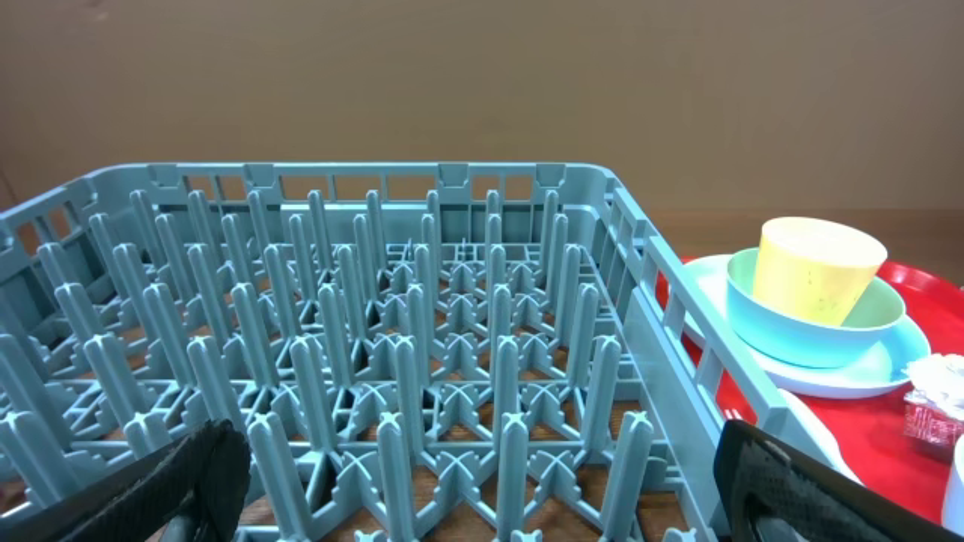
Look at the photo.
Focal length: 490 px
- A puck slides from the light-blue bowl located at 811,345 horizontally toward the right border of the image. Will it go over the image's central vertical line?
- no
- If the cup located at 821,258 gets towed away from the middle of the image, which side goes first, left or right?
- right
